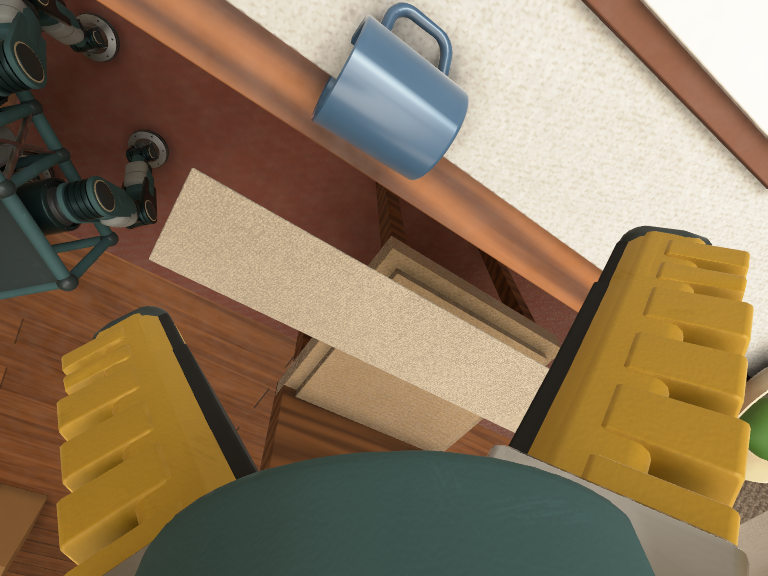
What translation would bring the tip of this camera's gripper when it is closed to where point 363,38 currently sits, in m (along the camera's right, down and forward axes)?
(-0.016, -0.184, 0.201)

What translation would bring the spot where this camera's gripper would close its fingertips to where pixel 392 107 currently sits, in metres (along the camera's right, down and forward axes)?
(0.005, -0.142, 0.218)

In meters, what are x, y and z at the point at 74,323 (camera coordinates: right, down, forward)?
(-1.025, 0.118, 1.500)

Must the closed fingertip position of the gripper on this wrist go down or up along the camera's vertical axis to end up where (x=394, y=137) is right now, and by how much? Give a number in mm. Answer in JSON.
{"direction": "up", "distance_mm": 124}

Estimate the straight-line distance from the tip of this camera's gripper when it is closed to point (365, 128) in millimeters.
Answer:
263

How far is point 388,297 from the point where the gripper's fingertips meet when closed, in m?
0.40

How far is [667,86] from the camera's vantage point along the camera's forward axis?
409mm

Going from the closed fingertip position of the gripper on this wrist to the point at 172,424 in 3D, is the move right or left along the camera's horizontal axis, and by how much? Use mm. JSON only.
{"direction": "left", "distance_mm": 38}

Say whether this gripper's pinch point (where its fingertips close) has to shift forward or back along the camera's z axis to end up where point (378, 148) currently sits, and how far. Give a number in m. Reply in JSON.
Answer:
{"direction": "forward", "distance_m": 0.244}

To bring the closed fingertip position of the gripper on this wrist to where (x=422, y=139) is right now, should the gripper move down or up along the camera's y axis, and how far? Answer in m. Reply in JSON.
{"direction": "up", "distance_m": 0.123}

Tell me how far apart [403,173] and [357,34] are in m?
0.12

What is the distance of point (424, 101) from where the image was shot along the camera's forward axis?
0.34 metres

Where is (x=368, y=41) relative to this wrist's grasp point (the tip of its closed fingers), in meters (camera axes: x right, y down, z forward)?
(-0.013, -0.183, 0.203)

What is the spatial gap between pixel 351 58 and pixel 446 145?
9.5cm

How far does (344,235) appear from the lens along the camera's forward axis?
1343mm

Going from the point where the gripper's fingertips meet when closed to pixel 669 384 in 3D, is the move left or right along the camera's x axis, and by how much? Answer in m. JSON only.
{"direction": "right", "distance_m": 0.040}

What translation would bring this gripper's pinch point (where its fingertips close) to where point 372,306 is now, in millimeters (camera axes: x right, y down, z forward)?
(-15, 13, 408)

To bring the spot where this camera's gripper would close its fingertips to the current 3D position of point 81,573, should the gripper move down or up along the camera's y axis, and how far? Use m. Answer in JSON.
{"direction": "down", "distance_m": 0.029}

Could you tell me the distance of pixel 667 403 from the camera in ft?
0.21

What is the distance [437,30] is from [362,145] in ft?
0.39
